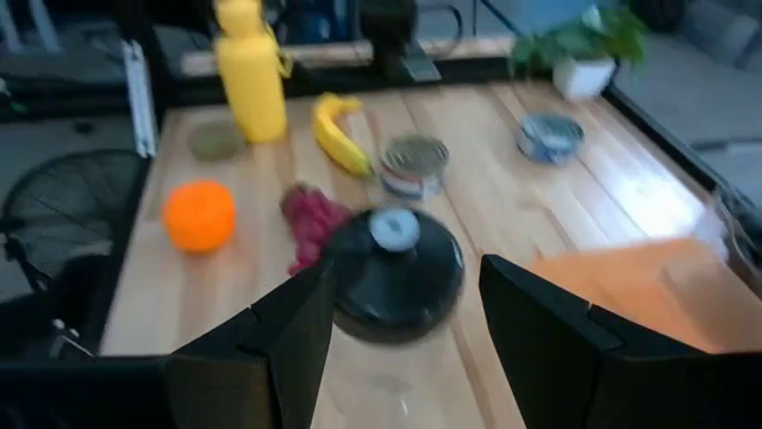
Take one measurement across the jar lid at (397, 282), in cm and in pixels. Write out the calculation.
Physical size ≈ 5.5 cm
Edge pixels: (384, 206), (408, 341)
Size in pixels = √((408 − 384)² + (341 − 206)²) = 137 px
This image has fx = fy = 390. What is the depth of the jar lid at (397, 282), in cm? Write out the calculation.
Distance from the camera = focal length × physical size / size in pixels = 390 × 5.5 / 137 = 15.7 cm
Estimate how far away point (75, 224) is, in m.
1.017
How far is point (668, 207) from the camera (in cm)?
49.1
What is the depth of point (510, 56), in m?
0.685
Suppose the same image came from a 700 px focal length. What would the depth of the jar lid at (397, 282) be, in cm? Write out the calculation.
Distance from the camera = focal length × physical size / size in pixels = 700 × 5.5 / 137 = 28.1 cm
